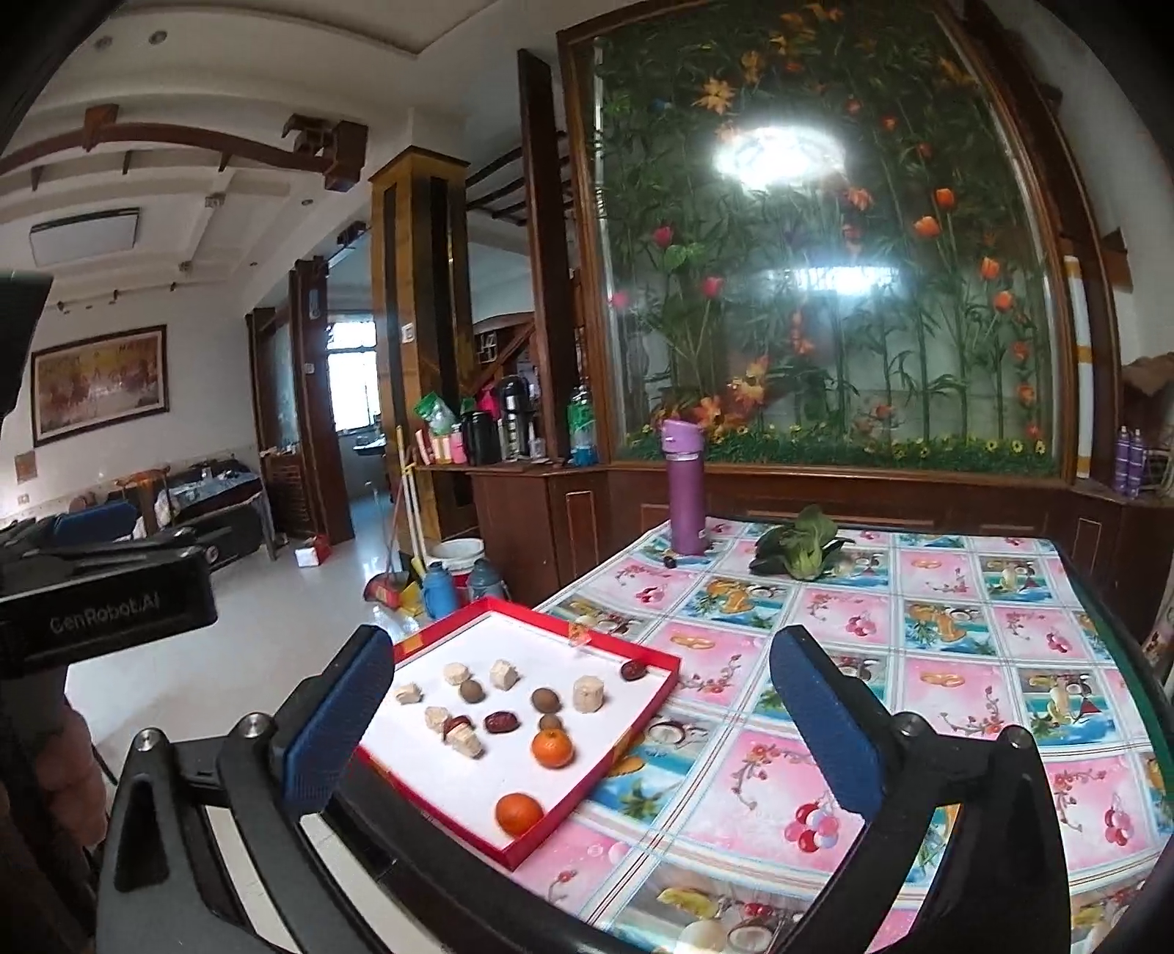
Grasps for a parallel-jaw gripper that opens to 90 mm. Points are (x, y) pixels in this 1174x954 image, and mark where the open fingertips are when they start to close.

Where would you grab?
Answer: [[519, 751], [586, 758]]

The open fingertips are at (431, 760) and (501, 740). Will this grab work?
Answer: Yes

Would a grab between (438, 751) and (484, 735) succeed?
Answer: Yes

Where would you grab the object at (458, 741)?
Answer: [[452, 761], [480, 735]]

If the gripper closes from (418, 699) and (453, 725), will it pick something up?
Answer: No

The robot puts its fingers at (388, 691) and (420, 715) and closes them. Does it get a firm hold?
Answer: Yes

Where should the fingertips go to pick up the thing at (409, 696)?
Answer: [[382, 710], [434, 688]]

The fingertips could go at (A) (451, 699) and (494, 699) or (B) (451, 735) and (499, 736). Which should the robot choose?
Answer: A

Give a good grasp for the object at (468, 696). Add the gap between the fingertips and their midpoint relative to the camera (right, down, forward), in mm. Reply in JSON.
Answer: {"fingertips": [[440, 694], [507, 699]], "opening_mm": 67, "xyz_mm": [-102, 189, 387]}

